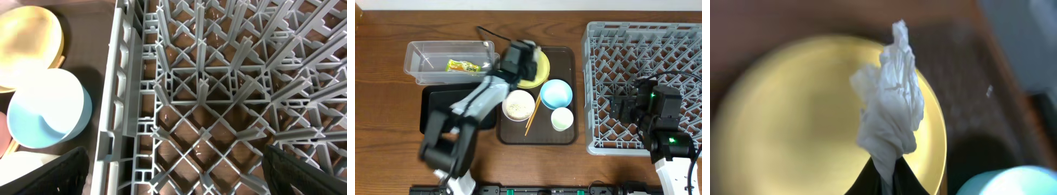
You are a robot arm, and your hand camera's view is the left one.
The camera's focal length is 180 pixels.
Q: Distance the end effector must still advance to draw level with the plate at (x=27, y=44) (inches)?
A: The plate at (x=27, y=44) is 11 in ahead.
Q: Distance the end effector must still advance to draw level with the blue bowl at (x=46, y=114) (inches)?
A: The blue bowl at (x=46, y=114) is 7 in ahead.
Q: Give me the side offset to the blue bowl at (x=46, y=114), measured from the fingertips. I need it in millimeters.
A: Close to 214 mm left.
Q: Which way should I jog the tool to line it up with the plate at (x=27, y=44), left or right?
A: The answer is left.
